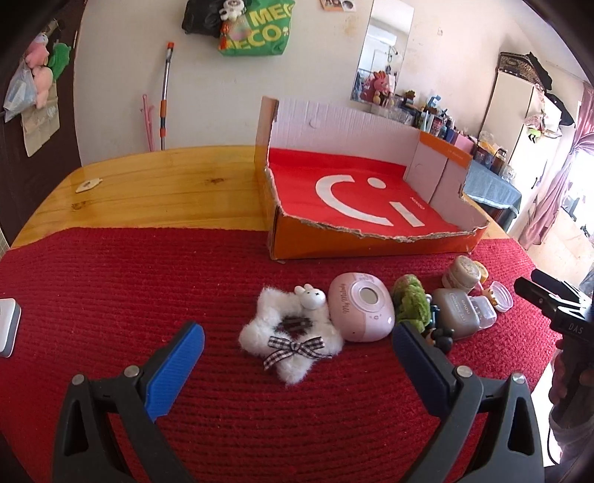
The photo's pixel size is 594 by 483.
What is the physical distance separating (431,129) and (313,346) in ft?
5.022

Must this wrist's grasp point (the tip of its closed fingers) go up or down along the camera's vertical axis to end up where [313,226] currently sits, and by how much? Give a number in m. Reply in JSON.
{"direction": "up", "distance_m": 0.056}

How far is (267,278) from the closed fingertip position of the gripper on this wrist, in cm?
5.0

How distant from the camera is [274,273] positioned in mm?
176

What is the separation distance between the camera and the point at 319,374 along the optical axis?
123 mm

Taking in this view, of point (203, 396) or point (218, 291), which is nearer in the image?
point (203, 396)

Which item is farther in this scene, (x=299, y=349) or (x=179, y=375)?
(x=299, y=349)

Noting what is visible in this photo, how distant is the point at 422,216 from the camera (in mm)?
286

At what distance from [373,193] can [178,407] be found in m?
0.332

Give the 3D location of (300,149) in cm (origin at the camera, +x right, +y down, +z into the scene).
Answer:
(0.5, -16.4, 31.6)

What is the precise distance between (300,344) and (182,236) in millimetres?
143

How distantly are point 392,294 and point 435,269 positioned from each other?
9.7 centimetres

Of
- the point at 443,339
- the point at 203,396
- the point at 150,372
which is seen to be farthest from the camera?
the point at 443,339

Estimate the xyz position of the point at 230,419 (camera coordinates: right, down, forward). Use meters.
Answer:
(-0.036, 0.087, 0.096)

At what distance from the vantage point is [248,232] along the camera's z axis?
20.6 centimetres

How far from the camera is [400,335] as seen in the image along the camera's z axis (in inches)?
3.79

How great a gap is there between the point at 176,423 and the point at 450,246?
0.295 m

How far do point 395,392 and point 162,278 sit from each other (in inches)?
7.27

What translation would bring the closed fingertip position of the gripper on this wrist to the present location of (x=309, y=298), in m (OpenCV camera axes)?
(0.008, -0.010, 0.008)

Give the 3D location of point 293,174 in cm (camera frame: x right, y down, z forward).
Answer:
(-0.6, -11.8, 30.8)

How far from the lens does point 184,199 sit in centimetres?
24.0

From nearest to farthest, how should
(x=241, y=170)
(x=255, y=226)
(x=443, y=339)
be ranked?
(x=443, y=339)
(x=255, y=226)
(x=241, y=170)

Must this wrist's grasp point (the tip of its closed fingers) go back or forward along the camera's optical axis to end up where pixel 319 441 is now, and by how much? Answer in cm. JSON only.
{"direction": "back", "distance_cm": 3.7}

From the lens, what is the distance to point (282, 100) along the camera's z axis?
0.849 feet

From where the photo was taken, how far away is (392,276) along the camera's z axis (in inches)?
7.62

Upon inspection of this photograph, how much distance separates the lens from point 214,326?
0.135m
